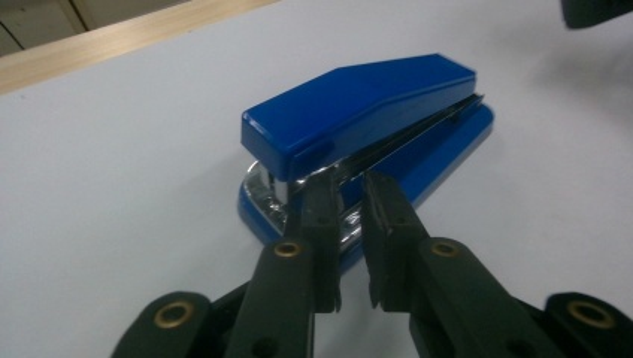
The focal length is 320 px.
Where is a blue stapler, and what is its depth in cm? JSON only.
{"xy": [391, 117], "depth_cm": 10.6}
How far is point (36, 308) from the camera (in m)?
0.112
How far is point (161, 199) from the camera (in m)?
0.142
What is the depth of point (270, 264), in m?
0.066
